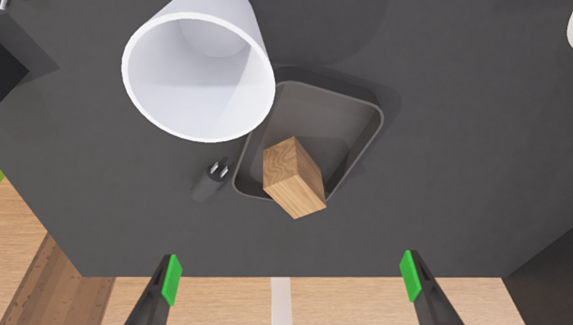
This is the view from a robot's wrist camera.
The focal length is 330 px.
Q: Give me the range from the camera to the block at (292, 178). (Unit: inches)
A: That's 12.8 inches.
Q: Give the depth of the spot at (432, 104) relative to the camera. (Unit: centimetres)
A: It's roughly 34.1 centimetres from the lens.
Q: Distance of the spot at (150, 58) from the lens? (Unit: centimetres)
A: It's about 22.2 centimetres away.
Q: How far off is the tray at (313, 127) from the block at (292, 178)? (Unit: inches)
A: ~2.5 inches
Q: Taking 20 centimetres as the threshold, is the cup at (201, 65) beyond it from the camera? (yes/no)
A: Yes
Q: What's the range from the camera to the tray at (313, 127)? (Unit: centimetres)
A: 35.2 centimetres, roughly.
